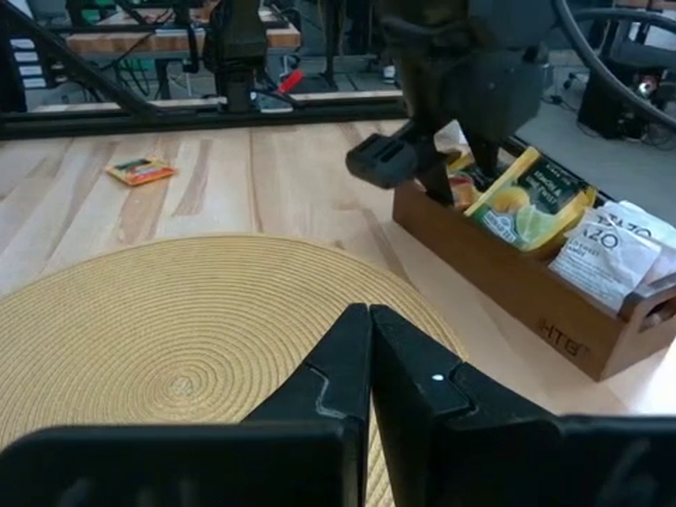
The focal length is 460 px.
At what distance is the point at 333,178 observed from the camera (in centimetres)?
55.5

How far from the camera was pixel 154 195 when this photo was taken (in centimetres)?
51.2

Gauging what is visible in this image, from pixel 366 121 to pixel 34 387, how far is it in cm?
60.9

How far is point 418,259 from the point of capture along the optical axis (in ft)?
1.33

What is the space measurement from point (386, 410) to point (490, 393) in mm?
27

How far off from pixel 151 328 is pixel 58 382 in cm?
6.6

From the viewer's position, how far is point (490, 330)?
1.083 feet

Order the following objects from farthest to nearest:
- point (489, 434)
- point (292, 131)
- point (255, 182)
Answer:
point (292, 131) > point (255, 182) > point (489, 434)

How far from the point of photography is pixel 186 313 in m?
0.34

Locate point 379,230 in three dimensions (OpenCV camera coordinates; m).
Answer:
(0.041, -0.023, 0.449)

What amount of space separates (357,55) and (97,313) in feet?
13.14

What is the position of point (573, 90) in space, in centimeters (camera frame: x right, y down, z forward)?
(219.4, -151.3, 422.9)

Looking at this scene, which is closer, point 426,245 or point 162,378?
point 162,378

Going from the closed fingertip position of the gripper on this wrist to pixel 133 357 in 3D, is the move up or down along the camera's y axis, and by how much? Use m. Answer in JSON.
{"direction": "down", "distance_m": 0.050}

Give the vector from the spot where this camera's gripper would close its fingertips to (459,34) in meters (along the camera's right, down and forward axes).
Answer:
(0.068, -0.157, 0.178)

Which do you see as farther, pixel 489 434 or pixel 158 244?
pixel 158 244

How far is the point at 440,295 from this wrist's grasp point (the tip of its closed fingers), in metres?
0.27

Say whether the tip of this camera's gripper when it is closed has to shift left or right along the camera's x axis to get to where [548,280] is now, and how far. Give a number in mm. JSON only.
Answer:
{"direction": "right", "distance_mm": 131}

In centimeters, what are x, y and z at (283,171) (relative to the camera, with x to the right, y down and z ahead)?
(-6.8, -10.4, 57.5)

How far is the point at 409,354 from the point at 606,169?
3274 millimetres

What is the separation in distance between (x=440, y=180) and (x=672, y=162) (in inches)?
132.42

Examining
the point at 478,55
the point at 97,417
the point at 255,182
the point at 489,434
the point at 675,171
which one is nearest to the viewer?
the point at 489,434

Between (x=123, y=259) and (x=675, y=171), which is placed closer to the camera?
(x=123, y=259)

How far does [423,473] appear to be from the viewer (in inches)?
2.57

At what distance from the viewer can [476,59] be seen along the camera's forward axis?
304 millimetres

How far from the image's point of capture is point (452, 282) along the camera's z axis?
0.38 meters

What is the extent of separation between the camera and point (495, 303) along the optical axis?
354 millimetres
